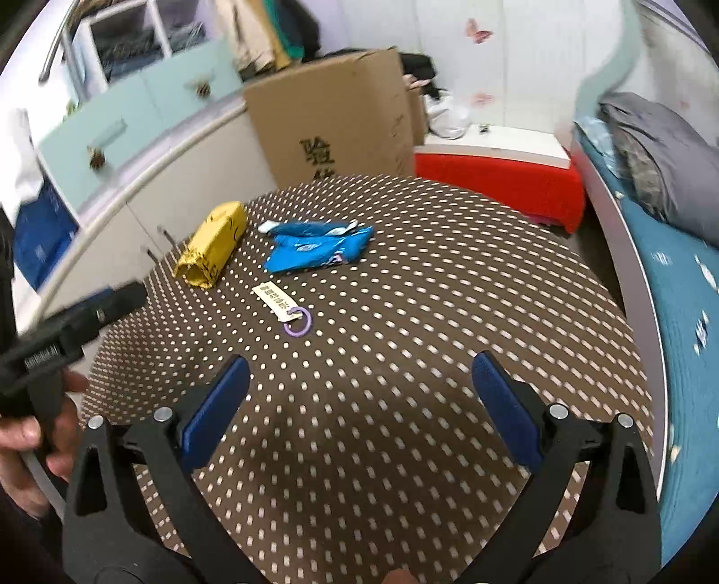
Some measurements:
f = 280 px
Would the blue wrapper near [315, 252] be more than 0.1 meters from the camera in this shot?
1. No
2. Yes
2. Yes
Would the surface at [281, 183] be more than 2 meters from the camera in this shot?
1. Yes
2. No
2. No
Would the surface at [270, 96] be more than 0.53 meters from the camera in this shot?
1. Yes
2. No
1. Yes
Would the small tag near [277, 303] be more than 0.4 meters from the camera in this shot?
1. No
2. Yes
1. No
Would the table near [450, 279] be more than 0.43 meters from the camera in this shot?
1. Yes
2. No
2. No
